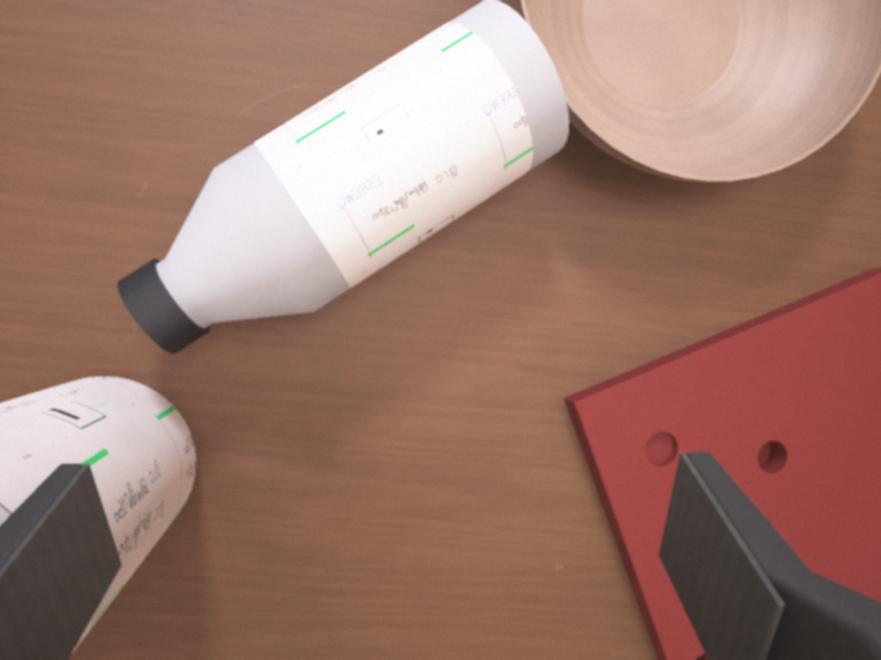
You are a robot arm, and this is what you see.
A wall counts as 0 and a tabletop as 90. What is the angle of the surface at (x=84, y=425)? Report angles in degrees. about 0°
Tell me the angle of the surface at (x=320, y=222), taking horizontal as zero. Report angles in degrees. about 16°
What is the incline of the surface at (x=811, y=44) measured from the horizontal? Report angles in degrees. about 37°
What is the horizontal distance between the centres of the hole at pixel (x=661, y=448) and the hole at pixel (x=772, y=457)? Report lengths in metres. about 0.05 m
